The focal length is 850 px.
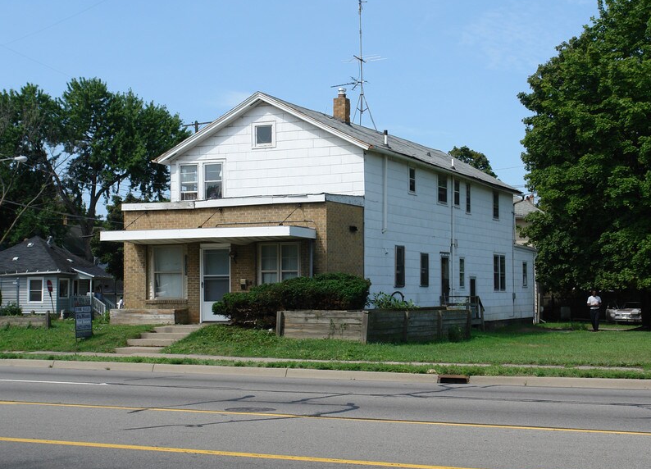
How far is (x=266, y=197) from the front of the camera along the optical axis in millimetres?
25734

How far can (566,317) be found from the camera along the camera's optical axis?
52.7 meters

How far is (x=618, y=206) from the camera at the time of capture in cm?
3476

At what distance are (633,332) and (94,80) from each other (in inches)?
1780

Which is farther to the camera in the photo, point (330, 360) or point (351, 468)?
point (330, 360)

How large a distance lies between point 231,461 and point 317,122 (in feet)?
67.2

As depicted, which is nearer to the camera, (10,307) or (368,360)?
(368,360)

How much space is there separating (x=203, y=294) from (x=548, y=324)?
23252 millimetres

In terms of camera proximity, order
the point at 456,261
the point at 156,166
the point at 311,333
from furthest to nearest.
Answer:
the point at 156,166 > the point at 456,261 > the point at 311,333

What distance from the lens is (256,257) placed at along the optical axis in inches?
1041

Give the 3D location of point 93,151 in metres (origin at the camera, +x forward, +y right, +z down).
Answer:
(64.47, -17.70, -6.33)

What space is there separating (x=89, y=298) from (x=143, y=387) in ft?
111

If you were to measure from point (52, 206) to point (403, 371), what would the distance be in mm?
53549

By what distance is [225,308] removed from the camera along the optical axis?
23.5 metres

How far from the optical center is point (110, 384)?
15664 millimetres

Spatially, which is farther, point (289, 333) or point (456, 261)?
point (456, 261)

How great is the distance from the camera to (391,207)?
95.7ft

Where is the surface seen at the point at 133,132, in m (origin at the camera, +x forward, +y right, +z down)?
(65.05, -14.76, -7.84)

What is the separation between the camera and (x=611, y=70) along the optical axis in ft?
111

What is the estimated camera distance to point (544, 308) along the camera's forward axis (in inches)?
2135

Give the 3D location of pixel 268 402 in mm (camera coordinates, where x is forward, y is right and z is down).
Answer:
(12831, -862, 2547)

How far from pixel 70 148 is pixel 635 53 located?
1706 inches

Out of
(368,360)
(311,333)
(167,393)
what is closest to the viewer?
(167,393)
